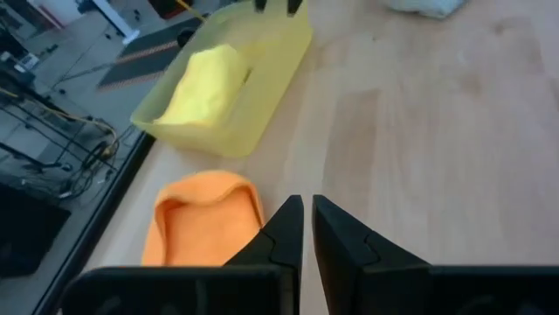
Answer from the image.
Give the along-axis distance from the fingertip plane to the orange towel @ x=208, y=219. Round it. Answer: roughly 0.14 m
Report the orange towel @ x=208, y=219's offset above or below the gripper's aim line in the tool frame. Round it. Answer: down: 0.09 m
